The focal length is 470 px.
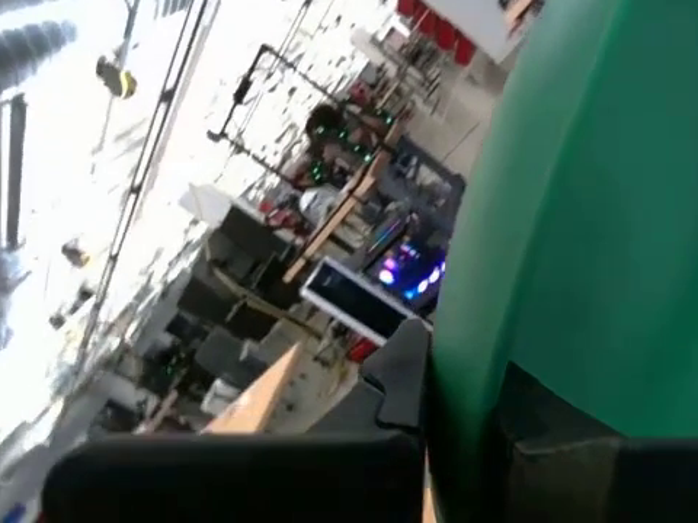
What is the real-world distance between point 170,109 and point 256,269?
5.098 ft

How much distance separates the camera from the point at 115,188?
4.684 metres

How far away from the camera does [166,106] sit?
399.1 cm

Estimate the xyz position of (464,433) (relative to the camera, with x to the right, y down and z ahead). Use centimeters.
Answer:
(1.8, 2.7, 7.2)

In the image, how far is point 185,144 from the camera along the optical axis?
451.0cm

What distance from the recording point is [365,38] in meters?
4.789

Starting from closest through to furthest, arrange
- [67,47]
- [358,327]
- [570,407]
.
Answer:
[570,407], [358,327], [67,47]

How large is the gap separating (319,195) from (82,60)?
5.738 ft

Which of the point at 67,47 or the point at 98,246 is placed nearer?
the point at 67,47

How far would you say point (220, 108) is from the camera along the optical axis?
449.2 cm

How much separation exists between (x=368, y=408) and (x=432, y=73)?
528.5cm

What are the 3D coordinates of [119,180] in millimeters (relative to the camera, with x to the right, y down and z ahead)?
(-2169, -768, 4692)

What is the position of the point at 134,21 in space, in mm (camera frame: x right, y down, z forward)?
(-1496, -1691, 3447)

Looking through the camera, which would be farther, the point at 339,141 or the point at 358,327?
the point at 339,141

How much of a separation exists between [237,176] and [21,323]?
242.8cm

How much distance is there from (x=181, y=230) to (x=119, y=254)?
0.625m

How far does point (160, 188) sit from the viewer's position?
4.633 m

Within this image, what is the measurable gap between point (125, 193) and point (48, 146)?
1091mm

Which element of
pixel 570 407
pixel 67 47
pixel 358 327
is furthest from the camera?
pixel 67 47

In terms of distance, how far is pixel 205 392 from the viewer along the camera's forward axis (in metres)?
4.631

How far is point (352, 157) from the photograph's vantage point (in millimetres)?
3215

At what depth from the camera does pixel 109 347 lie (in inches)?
187.45

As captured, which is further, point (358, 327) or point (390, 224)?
point (390, 224)
